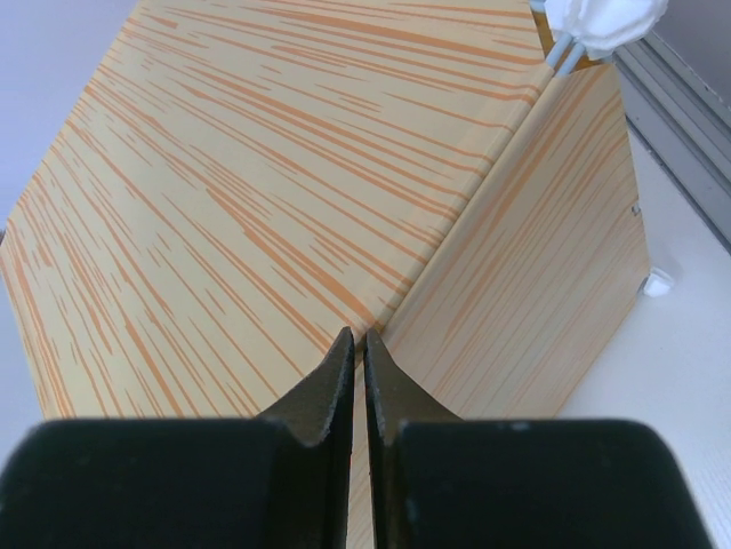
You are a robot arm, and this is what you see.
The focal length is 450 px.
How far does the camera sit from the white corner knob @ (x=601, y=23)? 5.4 inches
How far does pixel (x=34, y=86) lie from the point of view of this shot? 18.8 inches
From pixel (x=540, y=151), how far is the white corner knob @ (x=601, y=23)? 1.7 inches
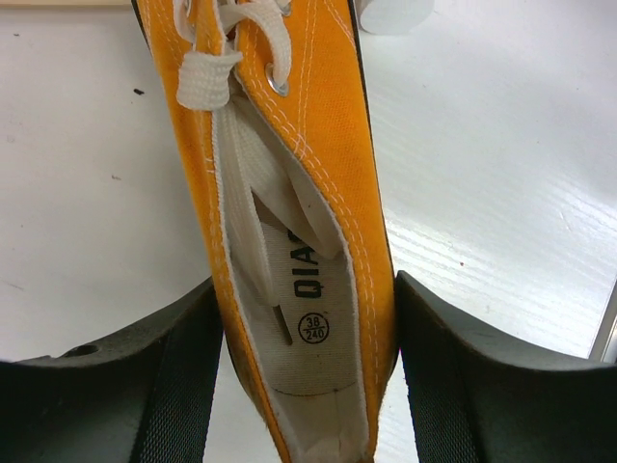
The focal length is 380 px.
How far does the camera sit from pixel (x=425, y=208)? 7.8 inches
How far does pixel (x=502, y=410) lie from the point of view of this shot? 2.4 inches
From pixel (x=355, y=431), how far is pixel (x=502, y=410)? 2.1 inches
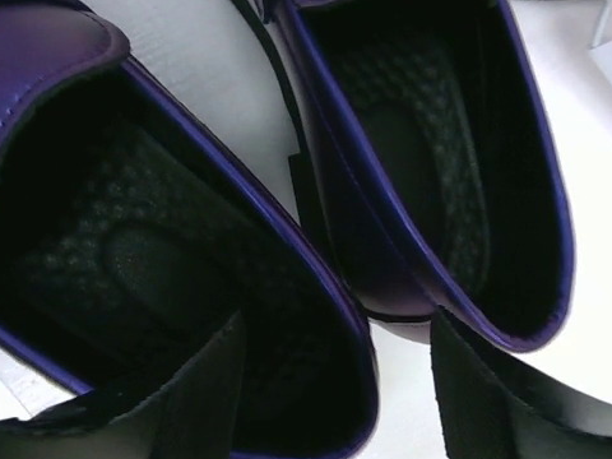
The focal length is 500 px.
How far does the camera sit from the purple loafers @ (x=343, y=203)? 6.7 inches
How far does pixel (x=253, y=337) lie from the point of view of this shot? 6.8 inches
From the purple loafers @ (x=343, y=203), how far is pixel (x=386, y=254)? 0.9 inches
